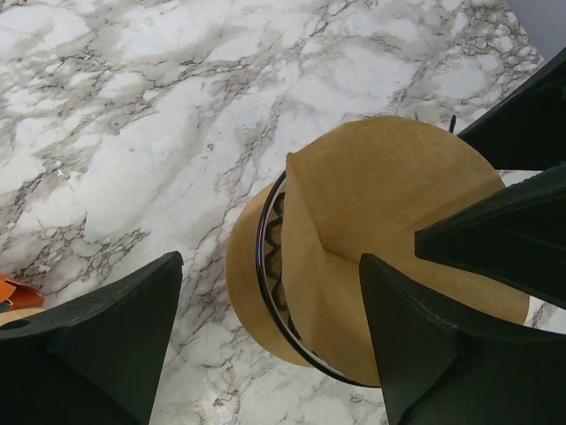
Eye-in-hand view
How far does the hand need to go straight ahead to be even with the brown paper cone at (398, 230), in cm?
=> Approx. 1.7 centimetres
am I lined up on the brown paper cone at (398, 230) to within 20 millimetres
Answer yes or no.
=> No
